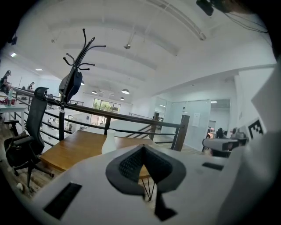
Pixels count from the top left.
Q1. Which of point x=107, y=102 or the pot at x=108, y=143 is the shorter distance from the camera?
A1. the pot at x=108, y=143

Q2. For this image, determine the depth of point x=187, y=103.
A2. 329.9 cm

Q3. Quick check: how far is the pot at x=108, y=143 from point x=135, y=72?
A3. 429.9 cm

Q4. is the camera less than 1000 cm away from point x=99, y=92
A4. yes

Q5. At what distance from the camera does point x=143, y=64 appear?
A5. 311.2 cm

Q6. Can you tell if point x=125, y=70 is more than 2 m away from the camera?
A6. yes

